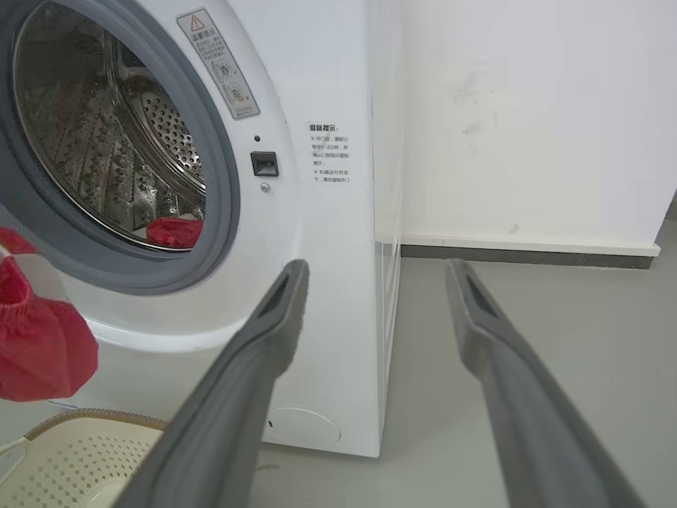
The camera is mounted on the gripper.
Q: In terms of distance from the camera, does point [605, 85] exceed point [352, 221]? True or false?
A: True.
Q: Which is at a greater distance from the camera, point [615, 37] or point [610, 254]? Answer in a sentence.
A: As for point [615, 37] and point [610, 254], the farther away is point [610, 254].
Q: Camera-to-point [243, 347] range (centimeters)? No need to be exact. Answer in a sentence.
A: Point [243, 347] appears at a camera distance of 8cm.
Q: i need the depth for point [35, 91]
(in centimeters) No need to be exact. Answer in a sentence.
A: Measured from the camera, point [35, 91] is 49cm away.
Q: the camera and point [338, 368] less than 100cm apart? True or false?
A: True.
